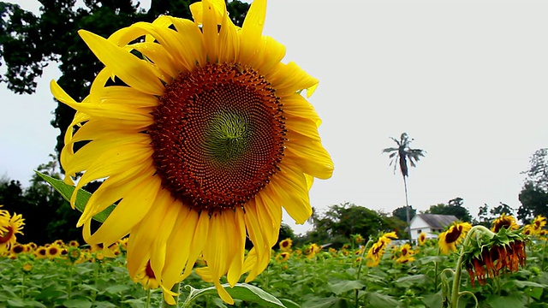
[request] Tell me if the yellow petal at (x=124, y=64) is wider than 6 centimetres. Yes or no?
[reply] No
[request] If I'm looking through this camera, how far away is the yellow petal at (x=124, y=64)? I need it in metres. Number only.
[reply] 0.698
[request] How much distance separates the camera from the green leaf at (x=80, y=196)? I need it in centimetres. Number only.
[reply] 69.8
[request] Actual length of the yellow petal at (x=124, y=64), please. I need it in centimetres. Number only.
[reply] 9.9
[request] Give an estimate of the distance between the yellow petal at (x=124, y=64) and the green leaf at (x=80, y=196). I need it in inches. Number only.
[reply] 5.2
